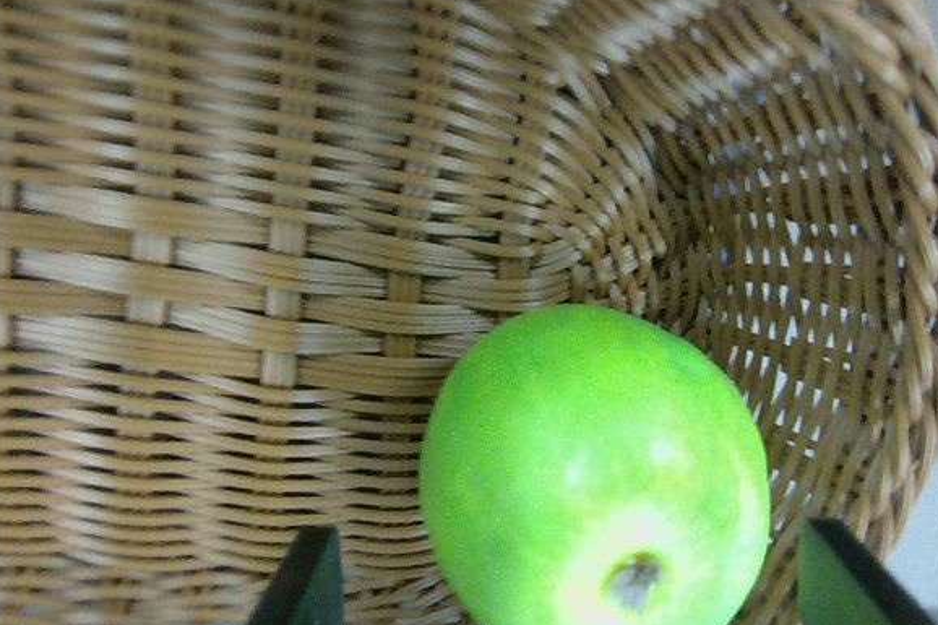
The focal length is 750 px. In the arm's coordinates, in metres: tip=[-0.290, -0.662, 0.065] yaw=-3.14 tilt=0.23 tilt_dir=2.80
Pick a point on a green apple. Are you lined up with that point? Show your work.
Green apple: pixel (594, 478)
Spot straight below the gripper: (565, 539)
Error right in the picture ≈ 0.005 m
Error up in the picture ≈ 0.015 m
Picture right, in the arm's axes = (cos(yaw), sin(yaw)) = (cos(-3.14), sin(-3.14)) = (-1.000, -0.002)
Picture up, in the arm's axes = (-sin(yaw), cos(yaw)) = (0.002, -1.000)
Move = error right * picture right + error up * picture up = 0.005 * (-1.000, -0.002) + 0.015 * (0.002, -1.000) = (-0.005, -0.015) m
Goal = tip + move = (-0.290, -0.662) + (-0.005, -0.015) = (-0.295, -0.677) m
Length of the move = sqrt((-0.005)^2 + (-0.015)^2) = 0.016 m
Lined up (within 0.02 m)? 0.016 < 0.02, so yes
